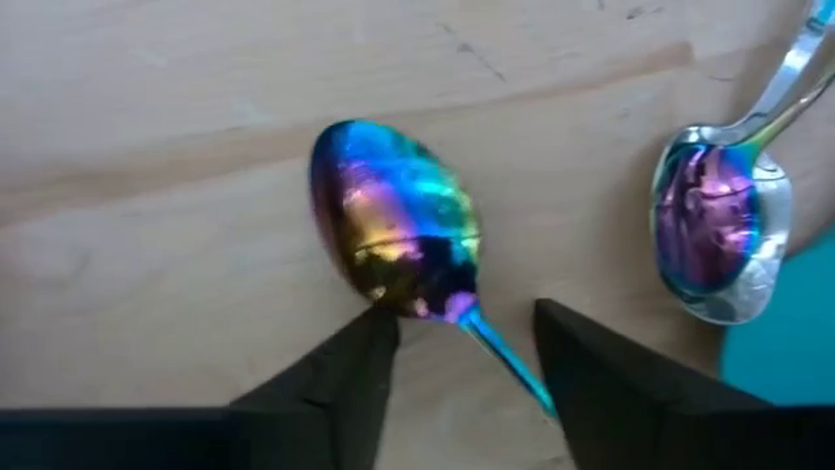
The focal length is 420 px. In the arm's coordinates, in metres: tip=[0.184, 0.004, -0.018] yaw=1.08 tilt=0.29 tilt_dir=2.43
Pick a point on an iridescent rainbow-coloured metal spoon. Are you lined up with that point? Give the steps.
Iridescent rainbow-coloured metal spoon: at (395, 235)
Going straight down, the gripper lands at: (459, 312)
Gap right in the picture ≈ -0.016 m
Gap up in the picture ≈ 0.022 m
Picture right, in the arm's axes = (cos(yaw), sin(yaw)) = (cos(1.08), sin(1.08)) = (0.471, 0.882)
Picture up, in the arm's axes = (-sin(yaw), cos(yaw)) = (-0.882, 0.471)
Move = gap right * picture right + gap up * picture up = -0.016 * (0.471, 0.882) + 0.022 * (-0.882, 0.471) = (-0.027, -0.004) m
New position = tip + move = (0.184, 0.004) + (-0.027, -0.004) = (0.157, 0.000) m
Distance to move = sqrt((-0.027)^2 + (-0.004)^2) = 0.027 m
Lined up (within 0.02 m)? 0.027 >= 0.02, so no
